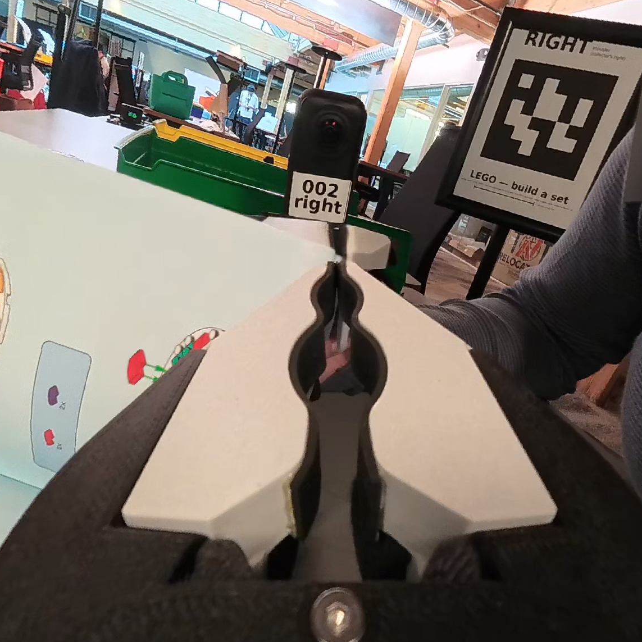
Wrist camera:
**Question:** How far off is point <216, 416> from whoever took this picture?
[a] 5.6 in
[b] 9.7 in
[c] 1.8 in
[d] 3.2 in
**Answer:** d

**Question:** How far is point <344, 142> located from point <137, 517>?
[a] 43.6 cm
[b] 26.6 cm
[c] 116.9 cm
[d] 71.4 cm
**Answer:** b

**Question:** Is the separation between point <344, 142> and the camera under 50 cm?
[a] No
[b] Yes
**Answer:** b

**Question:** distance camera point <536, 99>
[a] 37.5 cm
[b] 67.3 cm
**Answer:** b

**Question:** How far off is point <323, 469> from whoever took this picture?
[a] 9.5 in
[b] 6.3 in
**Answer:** a

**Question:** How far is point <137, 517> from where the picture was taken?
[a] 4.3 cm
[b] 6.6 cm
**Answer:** b

